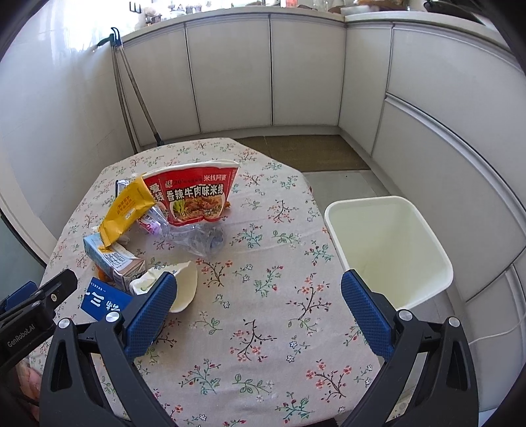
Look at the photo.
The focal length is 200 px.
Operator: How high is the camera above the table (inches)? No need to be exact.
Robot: 10 inches
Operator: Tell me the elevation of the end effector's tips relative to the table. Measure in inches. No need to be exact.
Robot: 5 inches
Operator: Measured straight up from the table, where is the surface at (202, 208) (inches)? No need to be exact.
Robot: 2 inches
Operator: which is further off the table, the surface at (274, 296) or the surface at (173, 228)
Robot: the surface at (173, 228)
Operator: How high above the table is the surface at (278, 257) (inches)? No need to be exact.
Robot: 0 inches
